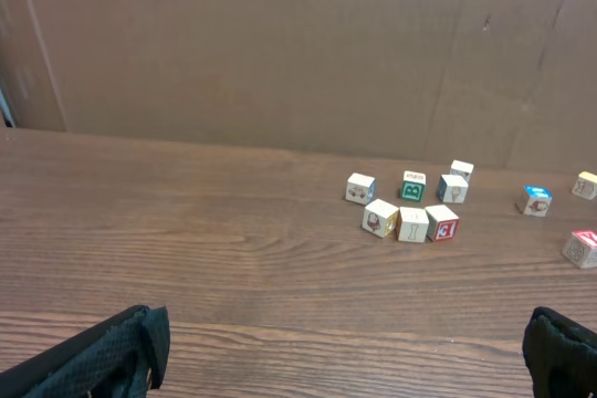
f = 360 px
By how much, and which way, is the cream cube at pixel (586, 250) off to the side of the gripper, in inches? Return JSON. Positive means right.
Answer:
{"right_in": 10.9}
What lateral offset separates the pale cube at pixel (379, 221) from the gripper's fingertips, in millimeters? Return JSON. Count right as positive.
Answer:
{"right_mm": 52}
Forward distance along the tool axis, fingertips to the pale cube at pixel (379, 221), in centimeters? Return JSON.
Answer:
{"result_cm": 28.4}
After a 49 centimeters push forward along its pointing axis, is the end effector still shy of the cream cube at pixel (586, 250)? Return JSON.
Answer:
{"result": false}
